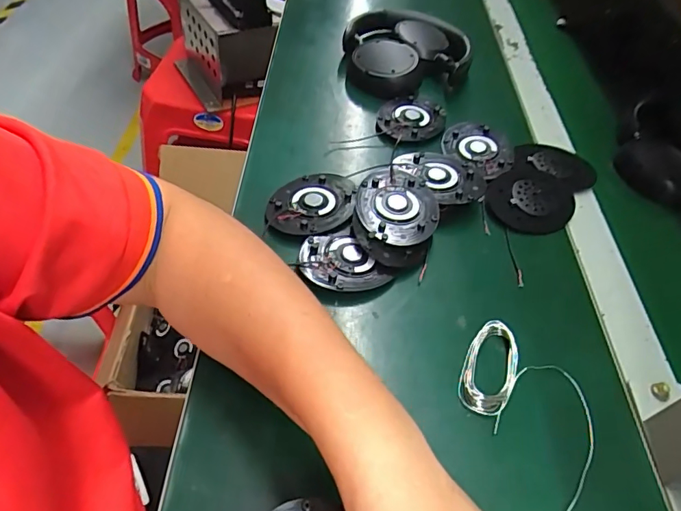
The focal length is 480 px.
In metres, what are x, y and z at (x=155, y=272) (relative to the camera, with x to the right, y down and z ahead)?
(-0.105, 0.009, 0.270)

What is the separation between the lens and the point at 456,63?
1.757ft

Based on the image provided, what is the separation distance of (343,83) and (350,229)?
0.238 m

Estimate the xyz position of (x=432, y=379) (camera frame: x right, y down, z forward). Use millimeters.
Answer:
(63, 85, 328)

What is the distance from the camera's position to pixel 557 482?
0.941ft

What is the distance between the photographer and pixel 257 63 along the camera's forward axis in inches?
33.48

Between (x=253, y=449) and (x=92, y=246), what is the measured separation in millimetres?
152

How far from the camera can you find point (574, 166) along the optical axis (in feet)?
1.556

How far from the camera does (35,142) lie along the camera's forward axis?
22.8cm

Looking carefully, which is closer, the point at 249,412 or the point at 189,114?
the point at 249,412

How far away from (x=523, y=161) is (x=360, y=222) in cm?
19.1

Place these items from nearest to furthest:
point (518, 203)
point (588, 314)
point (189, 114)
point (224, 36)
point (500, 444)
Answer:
point (500, 444) < point (588, 314) < point (518, 203) < point (224, 36) < point (189, 114)

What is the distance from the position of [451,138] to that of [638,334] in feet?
0.806

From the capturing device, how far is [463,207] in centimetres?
41.0

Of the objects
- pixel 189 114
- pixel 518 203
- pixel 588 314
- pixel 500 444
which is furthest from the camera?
pixel 189 114

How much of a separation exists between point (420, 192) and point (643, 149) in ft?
0.883

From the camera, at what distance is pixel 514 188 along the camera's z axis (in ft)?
1.408

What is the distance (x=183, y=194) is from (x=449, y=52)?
0.396 metres

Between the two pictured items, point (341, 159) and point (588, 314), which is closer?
point (588, 314)

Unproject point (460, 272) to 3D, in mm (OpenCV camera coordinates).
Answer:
(97, 14, 385)

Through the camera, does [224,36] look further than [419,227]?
Yes

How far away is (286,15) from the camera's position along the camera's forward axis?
2.167 ft

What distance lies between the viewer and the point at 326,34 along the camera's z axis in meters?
0.582
